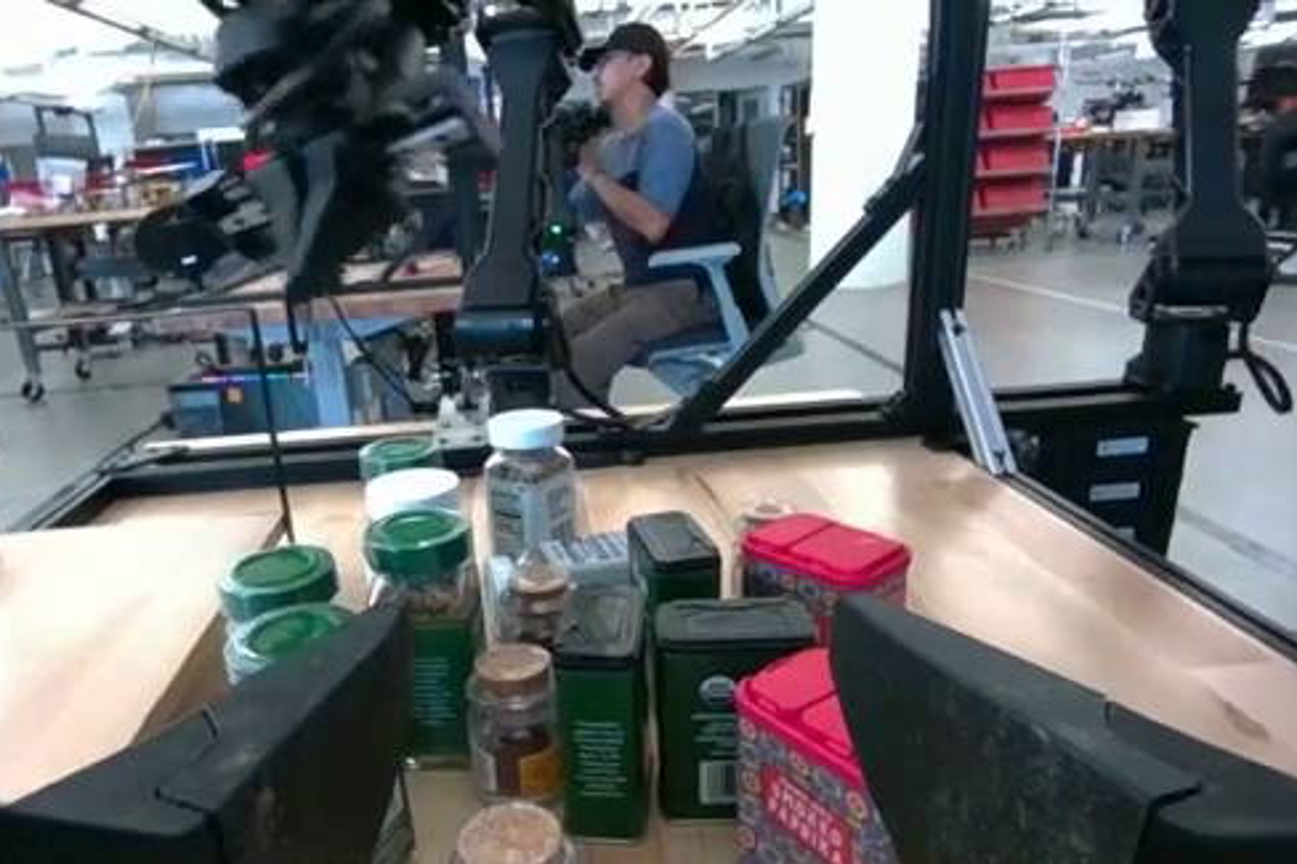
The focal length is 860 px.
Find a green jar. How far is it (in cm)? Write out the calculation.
Pixel: (285, 575)
Edge pixels: (218, 595), (332, 566)
Apparent span = √((332 - 218)² + (595 - 566)²) = 118 px
Actual span ≈ 4.2 cm
Distance from the camera = focal length · actual span / apparent span = 860 · 4.2 / 118 = 30.6 cm
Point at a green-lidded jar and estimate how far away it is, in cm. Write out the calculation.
Pixel: (415, 540)
Edge pixels: (413, 512), (453, 764)
Apparent span = √((453 - 413)² + (764 - 512)²) = 255 px
Actual span ≈ 11.1 cm
Distance from the camera = focal length · actual span / apparent span = 860 · 11.1 / 255 = 37.4 cm
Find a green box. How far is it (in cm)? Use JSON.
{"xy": [721, 639], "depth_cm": 31.1}
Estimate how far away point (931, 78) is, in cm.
67.7
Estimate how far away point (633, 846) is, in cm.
32.7
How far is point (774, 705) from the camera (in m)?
0.271
